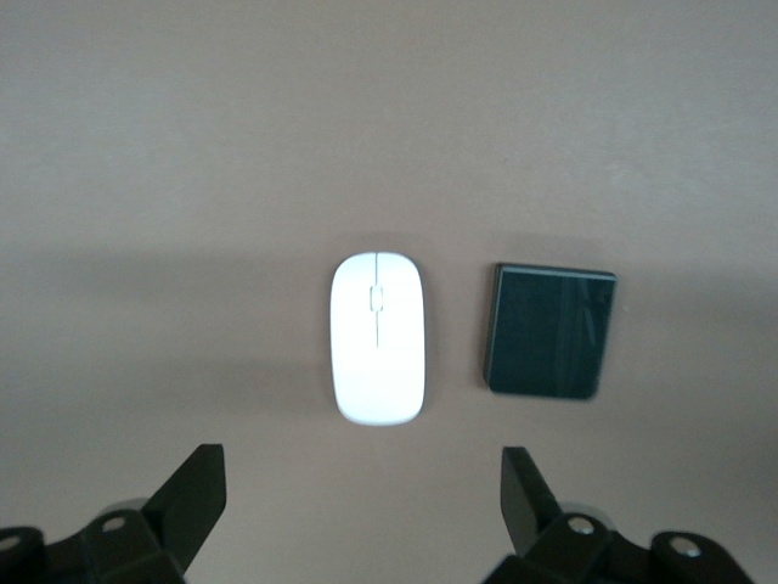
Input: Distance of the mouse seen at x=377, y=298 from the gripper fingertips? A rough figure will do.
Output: 13 centimeters.
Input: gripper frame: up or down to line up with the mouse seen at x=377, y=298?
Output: Up.
